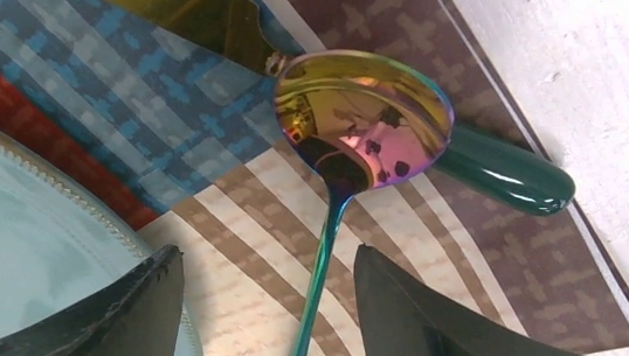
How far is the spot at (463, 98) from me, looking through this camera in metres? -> About 0.131 m
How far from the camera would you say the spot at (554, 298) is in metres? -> About 0.161 m
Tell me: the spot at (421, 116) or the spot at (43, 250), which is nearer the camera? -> The spot at (421, 116)
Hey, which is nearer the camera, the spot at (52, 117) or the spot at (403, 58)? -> The spot at (403, 58)
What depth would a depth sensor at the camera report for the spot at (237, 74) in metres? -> About 0.135 m
